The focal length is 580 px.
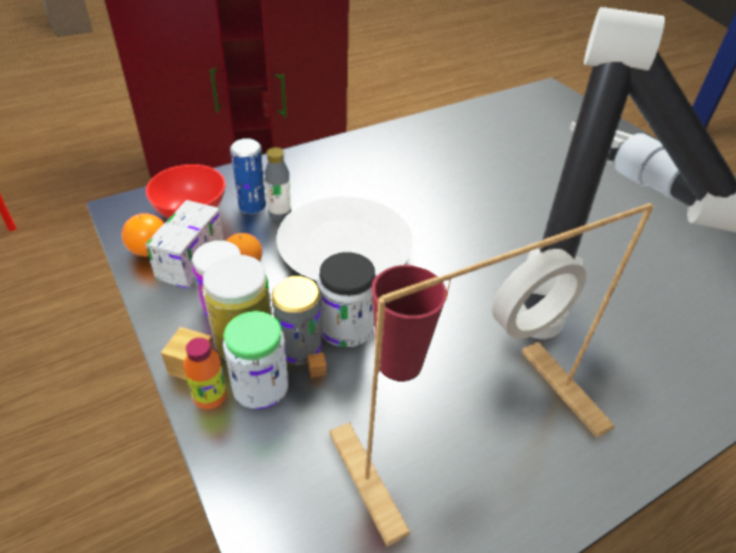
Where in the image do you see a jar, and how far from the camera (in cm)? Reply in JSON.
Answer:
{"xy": [347, 298], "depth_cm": 80.3}

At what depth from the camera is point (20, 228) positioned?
212.9cm

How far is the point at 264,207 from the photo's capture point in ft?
3.611

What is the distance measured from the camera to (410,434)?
77.9cm

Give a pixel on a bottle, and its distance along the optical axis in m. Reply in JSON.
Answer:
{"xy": [204, 374], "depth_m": 0.741}

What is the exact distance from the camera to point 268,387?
2.504 ft

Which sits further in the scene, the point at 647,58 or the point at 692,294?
the point at 692,294

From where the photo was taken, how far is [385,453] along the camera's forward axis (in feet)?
2.486

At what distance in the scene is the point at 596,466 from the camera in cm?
75.8

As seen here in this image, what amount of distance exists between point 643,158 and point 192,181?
0.791m

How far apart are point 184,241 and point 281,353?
11.45 inches

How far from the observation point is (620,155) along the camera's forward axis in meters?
0.900

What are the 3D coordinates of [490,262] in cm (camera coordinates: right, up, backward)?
(11.2, 1.2, -53.6)

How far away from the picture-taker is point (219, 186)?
3.605 feet

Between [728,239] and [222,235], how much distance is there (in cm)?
93.6

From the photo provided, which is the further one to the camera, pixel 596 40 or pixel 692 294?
pixel 692 294

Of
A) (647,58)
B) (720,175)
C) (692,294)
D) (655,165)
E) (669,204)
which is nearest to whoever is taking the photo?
(647,58)

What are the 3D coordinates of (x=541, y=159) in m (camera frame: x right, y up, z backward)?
(0.380, 0.255, -1.275)

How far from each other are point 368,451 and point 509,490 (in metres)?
0.194
